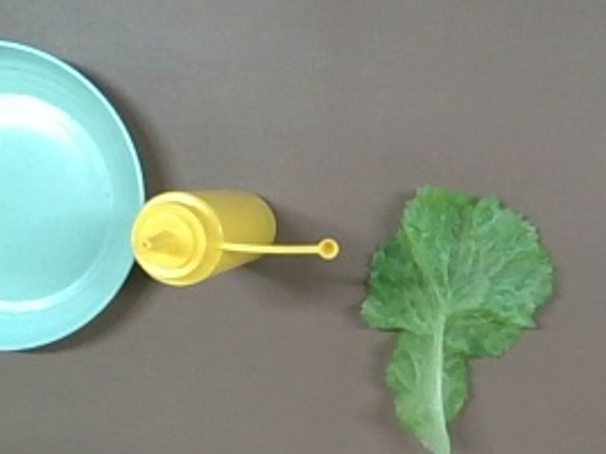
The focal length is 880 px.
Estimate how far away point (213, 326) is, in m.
0.593
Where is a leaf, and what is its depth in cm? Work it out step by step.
Pixel: (460, 278)
Edges: (391, 387), (505, 208)
Size in the image = √((505 - 391)² + (387 - 208)²) = 212 px
Actual size ≈ 14.0 cm
Depth = focal length · actual size / size in the image = 880 · 14.0 / 212 = 58.1 cm
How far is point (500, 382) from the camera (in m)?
0.593
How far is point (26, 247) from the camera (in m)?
0.581
